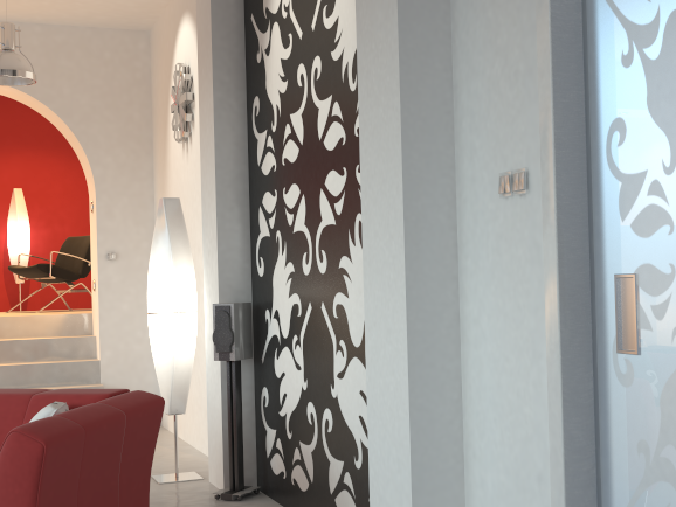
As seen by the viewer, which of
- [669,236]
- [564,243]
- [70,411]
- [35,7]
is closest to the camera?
[669,236]

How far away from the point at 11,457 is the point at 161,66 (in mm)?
5305

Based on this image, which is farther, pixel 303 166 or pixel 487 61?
pixel 303 166

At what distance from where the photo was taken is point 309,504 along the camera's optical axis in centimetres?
521

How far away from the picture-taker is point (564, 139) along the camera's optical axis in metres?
2.93

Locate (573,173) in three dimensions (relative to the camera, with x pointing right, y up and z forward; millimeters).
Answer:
(675, 230, 2938)

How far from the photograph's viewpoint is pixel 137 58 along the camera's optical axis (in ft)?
30.6

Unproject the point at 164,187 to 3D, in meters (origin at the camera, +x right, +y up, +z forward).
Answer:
(-1.46, 0.55, 8.86)

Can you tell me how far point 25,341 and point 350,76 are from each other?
5.60m

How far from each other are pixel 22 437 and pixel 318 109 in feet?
6.54

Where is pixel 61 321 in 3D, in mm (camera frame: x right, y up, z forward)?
(-2485, -618, 9521)

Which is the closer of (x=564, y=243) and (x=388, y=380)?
(x=564, y=243)

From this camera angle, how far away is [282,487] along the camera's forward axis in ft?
18.6

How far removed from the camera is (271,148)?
5733 mm

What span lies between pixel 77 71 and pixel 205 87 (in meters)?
3.20

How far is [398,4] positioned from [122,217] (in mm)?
6108

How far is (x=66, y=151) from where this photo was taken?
39.5ft

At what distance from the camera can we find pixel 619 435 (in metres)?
2.82

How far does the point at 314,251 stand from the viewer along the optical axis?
5065 mm

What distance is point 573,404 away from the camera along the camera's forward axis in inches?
115

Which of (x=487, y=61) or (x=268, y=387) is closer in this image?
(x=487, y=61)

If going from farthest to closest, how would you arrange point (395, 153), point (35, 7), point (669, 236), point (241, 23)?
point (35, 7) → point (241, 23) → point (395, 153) → point (669, 236)

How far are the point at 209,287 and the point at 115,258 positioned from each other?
3.08 m
